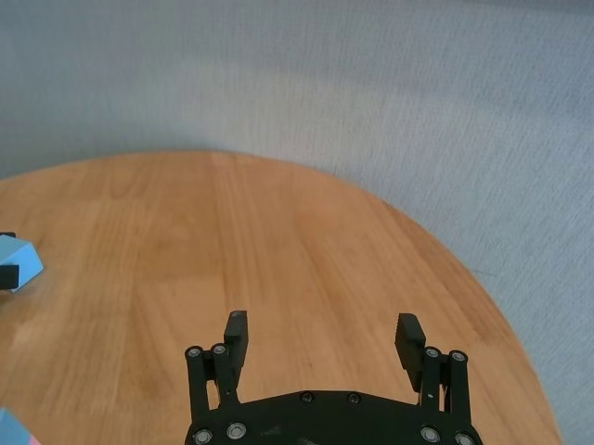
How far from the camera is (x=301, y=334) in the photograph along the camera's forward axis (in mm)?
284

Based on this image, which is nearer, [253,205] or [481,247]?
[253,205]

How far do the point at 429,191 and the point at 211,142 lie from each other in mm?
305

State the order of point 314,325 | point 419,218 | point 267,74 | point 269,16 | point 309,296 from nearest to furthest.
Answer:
point 314,325 < point 309,296 < point 269,16 < point 267,74 < point 419,218

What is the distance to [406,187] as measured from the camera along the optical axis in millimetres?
478

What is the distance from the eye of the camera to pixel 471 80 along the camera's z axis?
38.6 cm

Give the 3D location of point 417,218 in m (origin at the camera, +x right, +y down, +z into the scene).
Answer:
(0.164, -0.009, 0.499)

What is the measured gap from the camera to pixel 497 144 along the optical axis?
416mm

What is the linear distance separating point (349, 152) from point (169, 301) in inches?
11.36

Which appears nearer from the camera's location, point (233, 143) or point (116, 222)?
point (116, 222)

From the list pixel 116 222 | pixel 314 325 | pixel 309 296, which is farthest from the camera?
pixel 116 222

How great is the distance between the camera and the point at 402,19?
37.1 cm

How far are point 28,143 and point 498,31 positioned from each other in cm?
69.7

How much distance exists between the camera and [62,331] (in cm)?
27.2

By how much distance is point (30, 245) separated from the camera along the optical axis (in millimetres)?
300

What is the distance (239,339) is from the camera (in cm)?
15.0

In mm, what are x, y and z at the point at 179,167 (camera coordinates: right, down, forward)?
(-151, -74, 471)

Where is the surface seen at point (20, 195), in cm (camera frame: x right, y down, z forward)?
(-30.5, -3.3, 40.0)

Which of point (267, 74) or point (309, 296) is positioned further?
point (267, 74)

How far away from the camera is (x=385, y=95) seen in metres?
0.418

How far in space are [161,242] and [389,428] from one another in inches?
12.06

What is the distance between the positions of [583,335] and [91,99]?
801mm

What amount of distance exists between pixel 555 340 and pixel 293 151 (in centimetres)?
49.0
